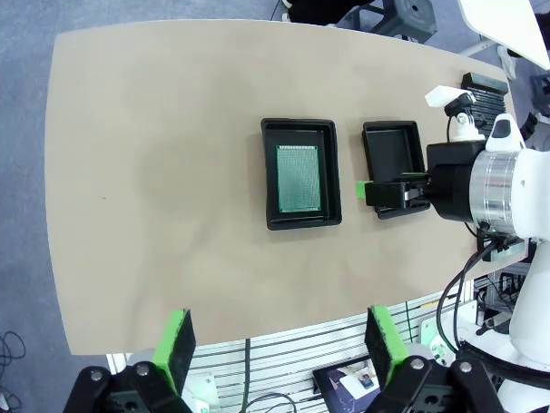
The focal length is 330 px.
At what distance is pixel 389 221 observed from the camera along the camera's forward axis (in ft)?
2.111

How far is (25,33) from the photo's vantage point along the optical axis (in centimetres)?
112.3

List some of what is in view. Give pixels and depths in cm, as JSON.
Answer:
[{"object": "long black ribbed rack", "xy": [484, 87], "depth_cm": 70.0}]

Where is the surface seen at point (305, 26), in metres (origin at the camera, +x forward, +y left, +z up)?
(0.598, -0.061, 0.368)

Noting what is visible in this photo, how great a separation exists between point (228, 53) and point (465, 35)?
2327 millimetres

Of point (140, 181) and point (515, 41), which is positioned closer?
point (140, 181)

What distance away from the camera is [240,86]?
56.2 centimetres

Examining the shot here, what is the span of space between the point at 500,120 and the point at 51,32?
1.786 m

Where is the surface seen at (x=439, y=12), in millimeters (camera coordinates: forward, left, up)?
(1889, -1203, 1443)

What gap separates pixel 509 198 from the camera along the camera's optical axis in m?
0.243

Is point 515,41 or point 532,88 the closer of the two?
point 515,41

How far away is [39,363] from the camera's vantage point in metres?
1.147

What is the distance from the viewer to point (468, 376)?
0.089m

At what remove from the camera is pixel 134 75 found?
0.508 metres

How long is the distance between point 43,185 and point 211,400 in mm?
1161

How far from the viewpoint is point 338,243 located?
612 millimetres

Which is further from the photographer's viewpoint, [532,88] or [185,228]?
[532,88]

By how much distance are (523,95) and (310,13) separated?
2143mm
